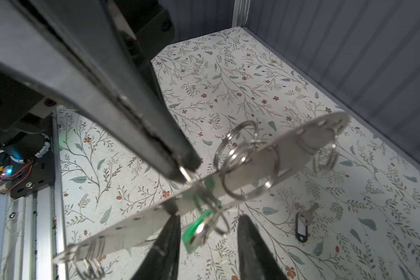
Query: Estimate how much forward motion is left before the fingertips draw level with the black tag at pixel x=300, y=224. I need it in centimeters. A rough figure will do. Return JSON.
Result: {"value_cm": 16}
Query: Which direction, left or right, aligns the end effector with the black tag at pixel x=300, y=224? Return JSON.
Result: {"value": "right"}
